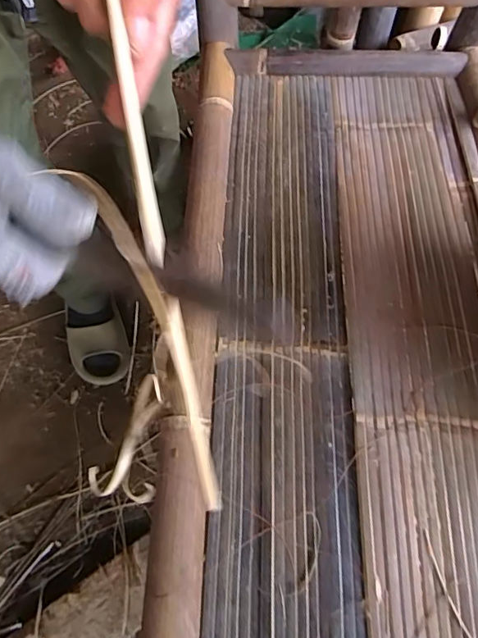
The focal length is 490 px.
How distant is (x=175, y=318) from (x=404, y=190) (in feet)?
1.852

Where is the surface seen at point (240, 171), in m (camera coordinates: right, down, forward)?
(0.002, -0.233, 0.744)

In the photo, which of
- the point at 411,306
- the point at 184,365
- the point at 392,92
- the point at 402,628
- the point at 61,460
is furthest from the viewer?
the point at 61,460

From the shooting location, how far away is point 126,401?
948mm

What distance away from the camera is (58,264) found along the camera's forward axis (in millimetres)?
298

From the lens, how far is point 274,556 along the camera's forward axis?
22.91 inches

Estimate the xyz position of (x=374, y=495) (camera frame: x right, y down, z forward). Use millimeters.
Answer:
(153, 198, 596)

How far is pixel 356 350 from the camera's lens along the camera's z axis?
25.41 inches

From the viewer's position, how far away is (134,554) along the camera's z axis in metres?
0.836

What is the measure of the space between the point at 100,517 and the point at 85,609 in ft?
0.426

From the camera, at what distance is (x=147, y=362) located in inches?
38.21

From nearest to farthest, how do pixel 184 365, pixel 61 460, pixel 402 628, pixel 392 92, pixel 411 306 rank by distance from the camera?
1. pixel 184 365
2. pixel 402 628
3. pixel 411 306
4. pixel 392 92
5. pixel 61 460

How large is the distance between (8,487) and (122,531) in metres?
0.218

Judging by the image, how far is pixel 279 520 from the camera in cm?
59.1

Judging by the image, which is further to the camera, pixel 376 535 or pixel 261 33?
pixel 261 33

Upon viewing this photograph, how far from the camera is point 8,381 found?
94.0cm

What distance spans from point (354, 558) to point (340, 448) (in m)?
0.111

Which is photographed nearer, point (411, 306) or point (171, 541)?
point (171, 541)

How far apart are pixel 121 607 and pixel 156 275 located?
0.733 m

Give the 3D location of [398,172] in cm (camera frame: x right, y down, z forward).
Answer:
(24.6, -22.8, 74.0)

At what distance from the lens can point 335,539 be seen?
23.08 inches

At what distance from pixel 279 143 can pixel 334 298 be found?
0.281 m

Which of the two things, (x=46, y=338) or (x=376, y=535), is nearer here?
(x=376, y=535)
